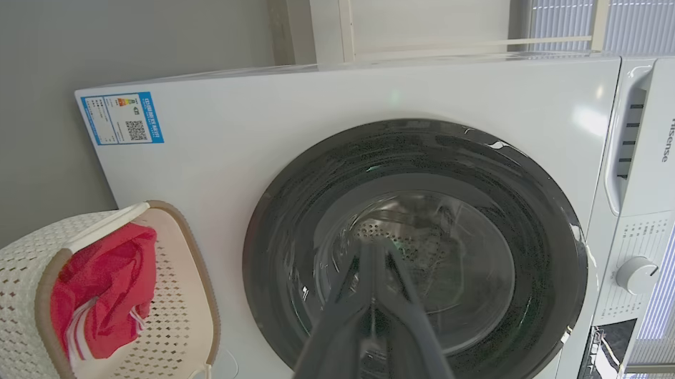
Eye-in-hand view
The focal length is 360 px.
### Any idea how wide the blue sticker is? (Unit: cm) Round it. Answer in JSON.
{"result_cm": 6}

